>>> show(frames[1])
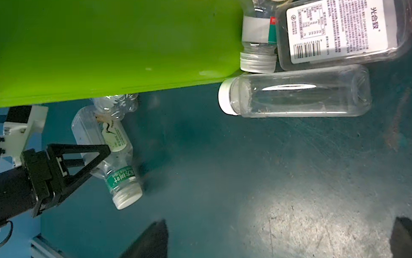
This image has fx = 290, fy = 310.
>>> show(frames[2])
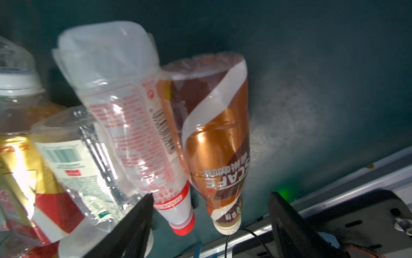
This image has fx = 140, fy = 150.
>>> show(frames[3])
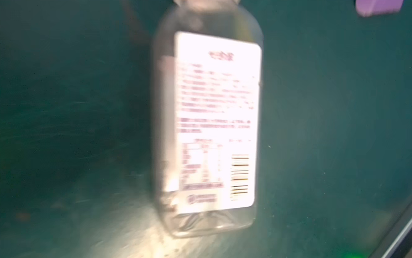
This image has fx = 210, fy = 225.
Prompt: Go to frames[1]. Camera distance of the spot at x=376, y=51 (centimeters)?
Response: 20.7cm

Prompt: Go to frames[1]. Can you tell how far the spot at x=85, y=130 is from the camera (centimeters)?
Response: 49.9cm

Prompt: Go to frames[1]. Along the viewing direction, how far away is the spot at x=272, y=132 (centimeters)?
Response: 34.2cm

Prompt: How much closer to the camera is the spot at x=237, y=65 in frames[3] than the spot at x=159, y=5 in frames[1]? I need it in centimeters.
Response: 10.2cm

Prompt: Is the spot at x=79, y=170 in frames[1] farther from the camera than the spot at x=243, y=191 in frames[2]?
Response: yes

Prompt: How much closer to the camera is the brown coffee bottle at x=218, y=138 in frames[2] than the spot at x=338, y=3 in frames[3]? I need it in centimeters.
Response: 13.6cm

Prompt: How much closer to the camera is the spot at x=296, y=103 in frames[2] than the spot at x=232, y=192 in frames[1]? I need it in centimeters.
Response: 27.5cm

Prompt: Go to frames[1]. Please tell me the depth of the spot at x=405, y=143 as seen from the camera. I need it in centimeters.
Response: 24.0cm

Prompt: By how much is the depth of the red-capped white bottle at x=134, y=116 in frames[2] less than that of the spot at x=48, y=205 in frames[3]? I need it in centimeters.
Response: 2.5cm

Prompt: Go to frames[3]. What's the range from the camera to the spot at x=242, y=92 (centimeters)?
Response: 13.2cm

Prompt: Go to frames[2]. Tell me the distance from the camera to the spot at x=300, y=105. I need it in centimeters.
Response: 12.5cm

